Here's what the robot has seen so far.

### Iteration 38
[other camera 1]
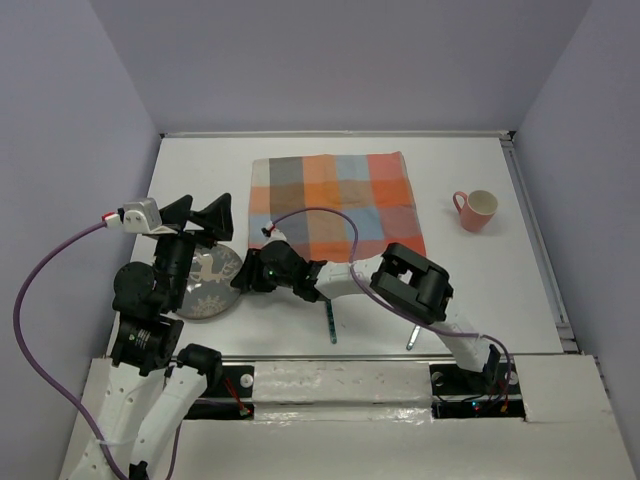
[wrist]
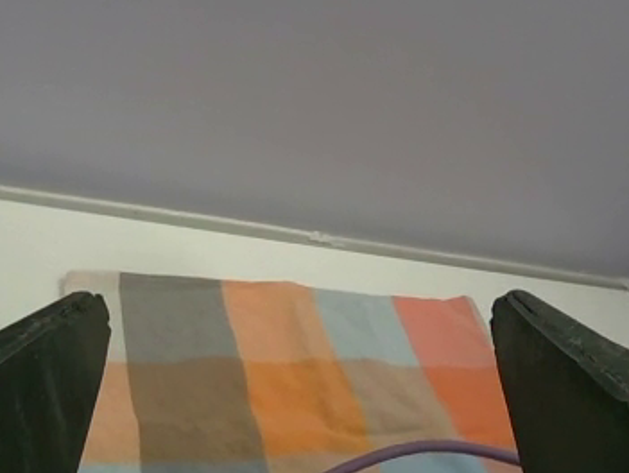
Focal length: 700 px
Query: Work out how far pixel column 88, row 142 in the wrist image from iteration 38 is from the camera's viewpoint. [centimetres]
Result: Around 73 centimeters

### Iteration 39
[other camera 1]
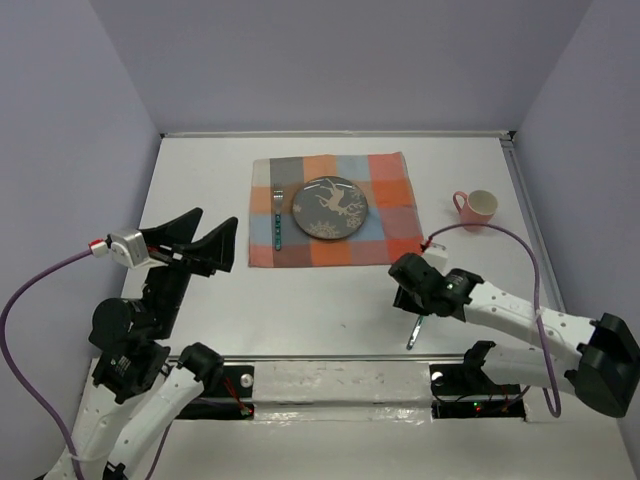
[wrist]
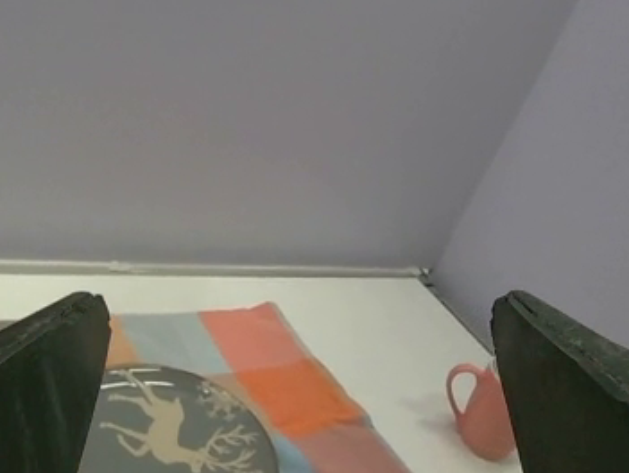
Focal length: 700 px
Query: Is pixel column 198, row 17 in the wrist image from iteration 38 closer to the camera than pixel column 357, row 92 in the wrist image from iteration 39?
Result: Yes
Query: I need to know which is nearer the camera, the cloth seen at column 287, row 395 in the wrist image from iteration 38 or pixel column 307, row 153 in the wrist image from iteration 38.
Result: The cloth seen at column 287, row 395 in the wrist image from iteration 38
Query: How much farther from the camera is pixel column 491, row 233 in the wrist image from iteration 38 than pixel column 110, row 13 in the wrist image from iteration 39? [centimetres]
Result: 23 centimeters
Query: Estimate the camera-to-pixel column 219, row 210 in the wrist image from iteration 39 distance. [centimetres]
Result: Around 92 centimeters
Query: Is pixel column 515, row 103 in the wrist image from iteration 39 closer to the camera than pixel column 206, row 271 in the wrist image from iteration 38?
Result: No
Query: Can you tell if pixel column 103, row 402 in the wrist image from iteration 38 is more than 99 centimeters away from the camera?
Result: No
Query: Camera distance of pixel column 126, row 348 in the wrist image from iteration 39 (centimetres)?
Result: Around 74 centimeters
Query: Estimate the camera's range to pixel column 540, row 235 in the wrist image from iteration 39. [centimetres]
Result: Around 104 centimeters
